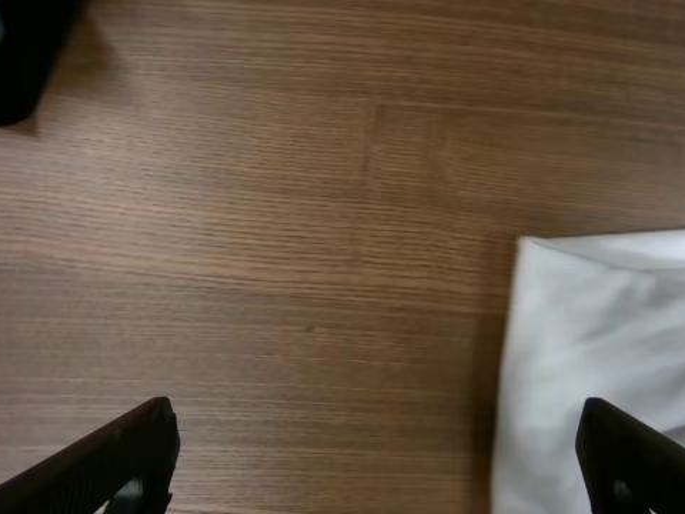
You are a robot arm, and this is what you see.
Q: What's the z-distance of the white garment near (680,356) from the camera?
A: Approx. 24.1 cm.
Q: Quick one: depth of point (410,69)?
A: Approx. 23.5 cm.
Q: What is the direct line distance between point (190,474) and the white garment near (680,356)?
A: Approx. 27.4 cm.
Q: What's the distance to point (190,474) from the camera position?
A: Approx. 24.9 cm.
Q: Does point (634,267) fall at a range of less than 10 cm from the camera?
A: No.
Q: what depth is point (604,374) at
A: Approx. 24.4 cm.
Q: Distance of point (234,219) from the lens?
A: Approx. 24.1 cm.
